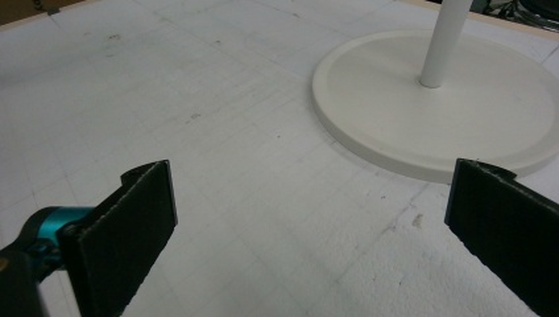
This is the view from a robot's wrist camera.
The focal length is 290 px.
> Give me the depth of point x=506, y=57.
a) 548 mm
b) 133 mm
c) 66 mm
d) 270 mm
d) 270 mm
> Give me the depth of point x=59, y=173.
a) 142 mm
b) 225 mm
b) 225 mm
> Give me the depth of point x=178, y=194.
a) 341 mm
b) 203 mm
b) 203 mm
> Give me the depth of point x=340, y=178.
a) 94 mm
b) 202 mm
b) 202 mm
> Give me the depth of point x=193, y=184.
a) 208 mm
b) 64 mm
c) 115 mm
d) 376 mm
a) 208 mm
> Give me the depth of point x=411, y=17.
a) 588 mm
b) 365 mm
b) 365 mm
